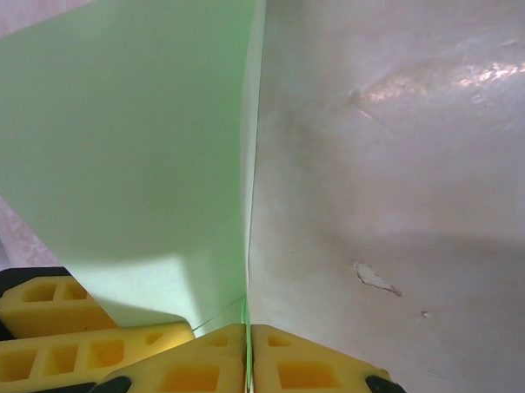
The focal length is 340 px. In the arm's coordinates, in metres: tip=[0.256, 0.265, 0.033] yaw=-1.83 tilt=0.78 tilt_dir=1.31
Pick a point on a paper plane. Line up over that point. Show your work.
Paper plane: pixel (126, 156)
Spot straight below the gripper: (301, 299)
Gap right in the picture: about -0.027 m
Gap up in the picture: about 0.050 m
Picture right, in the arm's axes = (cos(yaw), sin(yaw)) = (cos(-1.83), sin(-1.83)) = (-0.256, -0.967)
Picture up, in the arm's axes = (-sin(yaw), cos(yaw)) = (0.967, -0.256)
Move = gap right * picture right + gap up * picture up = -0.027 * (-0.256, -0.967) + 0.050 * (0.967, -0.256) = (0.055, 0.013) m
Target = tip + move = (0.256, 0.265) + (0.055, 0.013) = (0.311, 0.278) m
Distance to move = sqrt(0.055^2 + 0.013^2) = 0.057 m
Lined up before the move (within 0.02 m)? 0.057 >= 0.02, so no
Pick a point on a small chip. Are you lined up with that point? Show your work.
Small chip: pixel (376, 278)
Spot straight below the gripper: (301, 299)
Gap right in the picture: about 0.022 m
Gap up in the picture: about 0.019 m
Picture right, in the arm's axes = (cos(yaw), sin(yaw)) = (cos(-1.83), sin(-1.83)) = (-0.256, -0.967)
Picture up, in the arm's axes = (-sin(yaw), cos(yaw)) = (0.967, -0.256)
Move = gap right * picture right + gap up * picture up = 0.022 * (-0.256, -0.967) + 0.019 * (0.967, -0.256) = (0.013, -0.026) m
Target = tip + move = (0.256, 0.265) + (0.013, -0.026) = (0.269, 0.239) m
Distance to move = sqrt(0.013^2 + (-0.026)^2) = 0.029 m
Lined up (within 0.02 m)? 0.029 >= 0.02, so no
